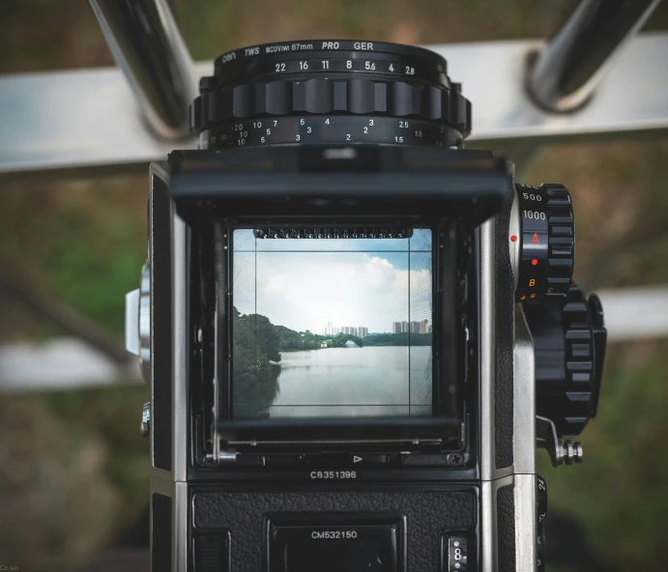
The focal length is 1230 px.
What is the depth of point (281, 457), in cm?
36.1
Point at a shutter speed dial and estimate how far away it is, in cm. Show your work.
Pixel: (543, 243)
Endpoints: (542, 300), (544, 184)
Size in pixels = sqrt((544 - 542)**2 + (300 - 184)**2) = 116 px
Real size ~ 3.5 cm
Depth = focal length * real size / size in pixels = 1230 * 3.5 / 116 = 37.1 cm
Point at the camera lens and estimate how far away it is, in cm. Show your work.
Pixel: (330, 96)
Endpoints: (192, 103), (467, 100)
Size in pixels = sqrt((467 - 192)**2 + (103 - 100)**2) = 275 px
Real size ~ 8.2 cm
Depth = focal length * real size / size in pixels = 1230 * 8.2 / 275 = 36.7 cm
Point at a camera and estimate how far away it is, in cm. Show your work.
Pixel: (355, 326)
Endpoints: (316, 43), (386, 569)
Size in pixels = sqrt((386 - 316)**2 + (569 - 43)**2) = 531 px
Real size ~ 15.5 cm
Depth = focal length * real size / size in pixels = 1230 * 15.5 / 531 = 35.9 cm
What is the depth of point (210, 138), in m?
0.379
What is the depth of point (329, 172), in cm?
33.0
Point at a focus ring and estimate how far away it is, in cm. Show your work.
Pixel: (330, 101)
Endpoints: (192, 103), (469, 101)
Size in pixels = sqrt((469 - 192)**2 + (103 - 101)**2) = 277 px
Real size ~ 8.2 cm
Depth = focal length * real size / size in pixels = 1230 * 8.2 / 277 = 36.4 cm
